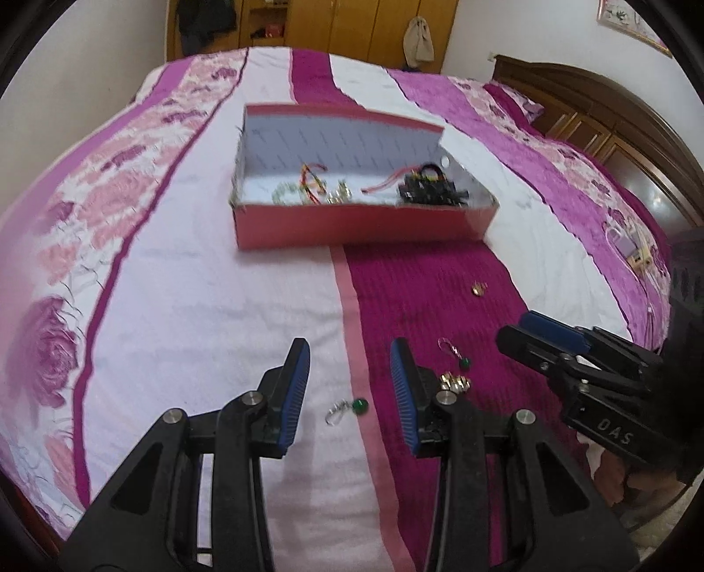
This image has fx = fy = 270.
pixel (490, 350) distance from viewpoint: 19.2cm.
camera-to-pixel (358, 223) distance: 22.1cm.
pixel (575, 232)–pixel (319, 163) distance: 49.1cm.
